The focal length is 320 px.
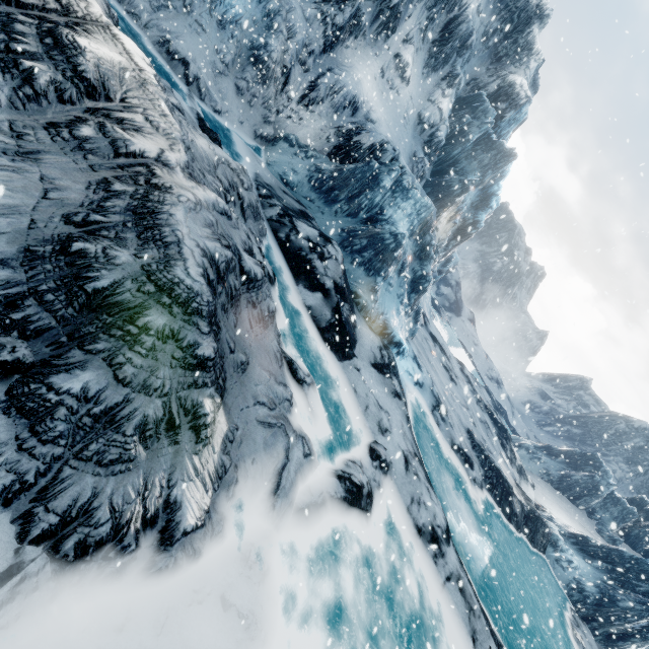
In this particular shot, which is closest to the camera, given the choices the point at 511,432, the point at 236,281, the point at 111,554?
the point at 111,554

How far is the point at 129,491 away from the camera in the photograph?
3539 millimetres

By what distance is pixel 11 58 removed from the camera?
434 cm

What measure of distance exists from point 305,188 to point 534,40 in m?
34.9

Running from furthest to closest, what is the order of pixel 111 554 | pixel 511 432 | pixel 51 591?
pixel 511 432, pixel 111 554, pixel 51 591

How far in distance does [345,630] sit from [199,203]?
7780mm

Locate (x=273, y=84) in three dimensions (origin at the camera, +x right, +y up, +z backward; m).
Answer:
(-2.34, 10.95, -14.82)

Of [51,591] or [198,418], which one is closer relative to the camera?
[51,591]

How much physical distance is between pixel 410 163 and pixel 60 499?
2836 cm

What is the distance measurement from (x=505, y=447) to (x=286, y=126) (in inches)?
1181

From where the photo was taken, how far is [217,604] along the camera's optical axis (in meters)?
4.03

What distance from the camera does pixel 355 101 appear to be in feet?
61.0

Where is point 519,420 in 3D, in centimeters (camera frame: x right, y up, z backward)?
(3557, -1746, -5912)

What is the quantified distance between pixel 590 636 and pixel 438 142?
36306 mm

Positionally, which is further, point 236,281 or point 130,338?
point 236,281

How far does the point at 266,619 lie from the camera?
4445 mm

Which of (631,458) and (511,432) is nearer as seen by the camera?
(511,432)

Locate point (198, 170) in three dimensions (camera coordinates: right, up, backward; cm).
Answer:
(-259, 316, -667)

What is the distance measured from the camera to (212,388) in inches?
182

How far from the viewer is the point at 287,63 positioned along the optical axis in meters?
14.9

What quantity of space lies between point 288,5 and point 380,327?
597 inches

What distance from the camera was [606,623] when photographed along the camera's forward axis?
21703 mm

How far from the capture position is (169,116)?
604cm
